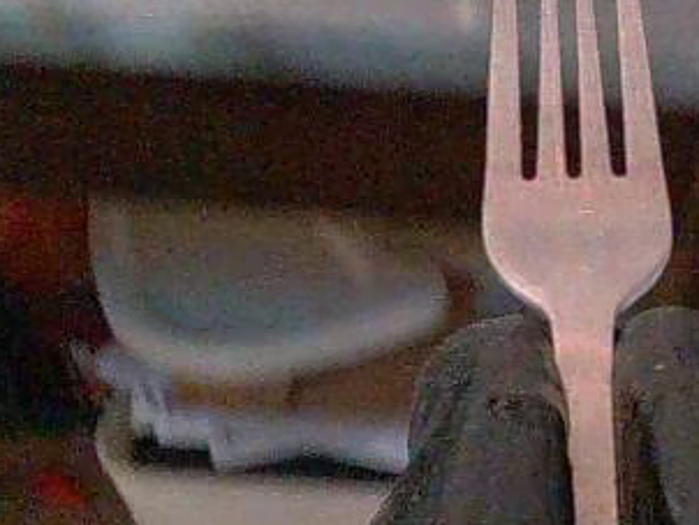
From this vantage point, how far off is the surface at (54, 255)? Report lengths in meters. Number only. 0.960
Give me the range from the camera to the surface at (514, 482). Report lengths in meters. Number only. 0.066
which is deeper the surface at (216, 447) or the surface at (336, 91) surface at (216, 447)
Looking at this photo, what's the depth of the surface at (596, 306)? Report lengths in meters. Number only. 0.099
closer one? the surface at (561, 352) / the surface at (582, 126) surface at (561, 352)
From the surface at (514, 482), how far is the surface at (582, 126)? Report lengths in meters. Number only. 0.067
